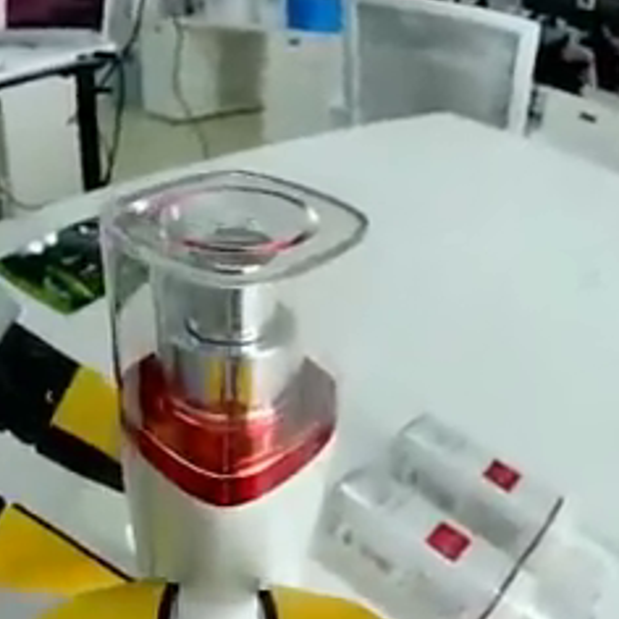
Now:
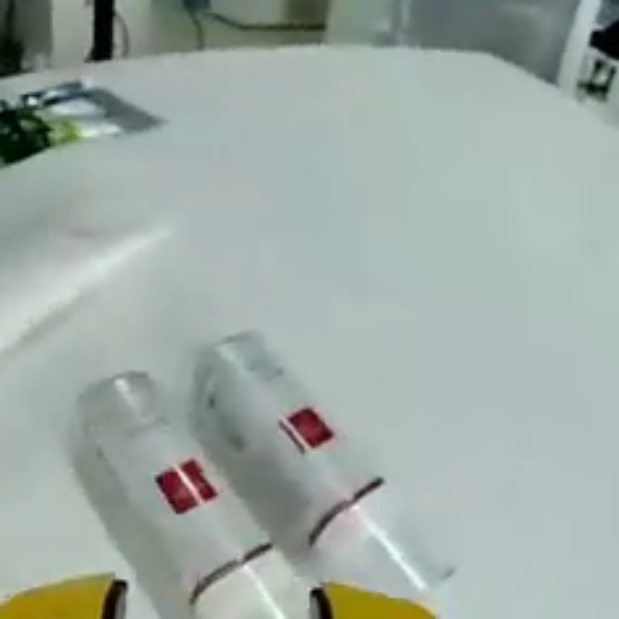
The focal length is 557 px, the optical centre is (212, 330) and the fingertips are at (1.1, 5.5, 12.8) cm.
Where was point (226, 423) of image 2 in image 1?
[434, 490]
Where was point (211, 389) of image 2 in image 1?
[411, 469]
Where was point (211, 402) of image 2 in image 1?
[413, 478]
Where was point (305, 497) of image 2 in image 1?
[516, 528]
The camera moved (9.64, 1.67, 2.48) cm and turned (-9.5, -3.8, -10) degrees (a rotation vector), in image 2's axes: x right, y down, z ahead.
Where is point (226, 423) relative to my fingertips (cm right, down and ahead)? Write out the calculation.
In image 1: (434, 490)
Lens distortion: too large to triangulate
Depth: about 20.4 cm
Right of the camera = (x - centre x) * depth / focal length = (226 - 212) * 20.4 / 557 = 0.5 cm
Down from the camera = (y - centre y) * depth / focal length = (423 - 330) * 20.4 / 557 = 3.4 cm
Offset = (right, down, depth) - fingertips = (0.5, 3.4, 20.4) - (1.1, 5.5, 12.8) = (-0.6, -2.1, 7.6) cm
Is that point where the fingertips would close? no
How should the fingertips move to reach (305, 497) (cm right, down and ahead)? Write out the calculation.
In image 1: (516, 528)
Lens distortion: too large to triangulate
Depth: about 17.6 cm
Right of the camera: about 3.1 cm
Down from the camera: about 5.5 cm
Offset = (right, down, depth) - fingertips = (3.1, 5.5, 17.6) - (1.1, 5.5, 12.8) = (2.0, 0.0, 4.8) cm
Is that point where the fingertips would close? no
